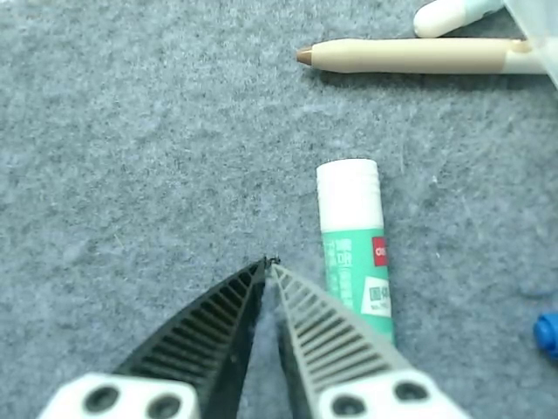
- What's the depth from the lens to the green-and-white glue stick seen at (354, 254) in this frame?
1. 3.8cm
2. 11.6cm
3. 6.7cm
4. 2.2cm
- 2
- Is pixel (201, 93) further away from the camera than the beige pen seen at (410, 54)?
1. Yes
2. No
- 1
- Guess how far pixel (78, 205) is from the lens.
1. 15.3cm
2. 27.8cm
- 1
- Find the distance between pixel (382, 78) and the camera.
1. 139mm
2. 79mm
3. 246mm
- 1
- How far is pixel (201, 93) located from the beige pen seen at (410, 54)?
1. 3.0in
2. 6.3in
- 1
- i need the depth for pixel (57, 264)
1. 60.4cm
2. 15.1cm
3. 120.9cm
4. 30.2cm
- 2
